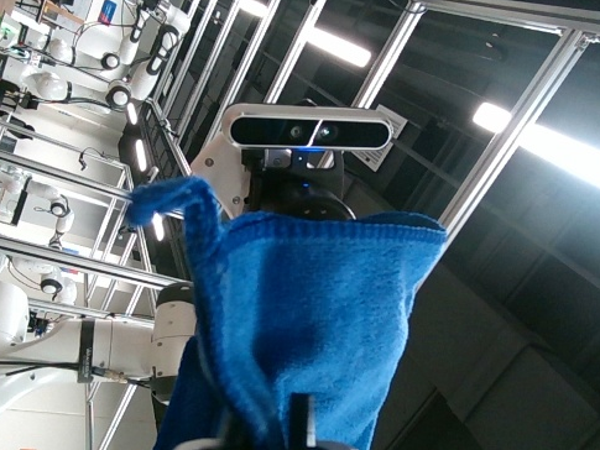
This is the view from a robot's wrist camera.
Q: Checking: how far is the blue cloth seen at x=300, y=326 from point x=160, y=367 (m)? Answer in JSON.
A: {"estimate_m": 0.675}
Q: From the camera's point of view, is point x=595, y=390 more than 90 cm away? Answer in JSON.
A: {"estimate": true}
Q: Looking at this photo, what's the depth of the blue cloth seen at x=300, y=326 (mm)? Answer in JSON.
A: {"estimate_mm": 156}
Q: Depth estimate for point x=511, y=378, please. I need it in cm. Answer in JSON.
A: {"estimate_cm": 219.3}
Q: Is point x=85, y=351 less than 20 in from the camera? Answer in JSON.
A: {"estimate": false}
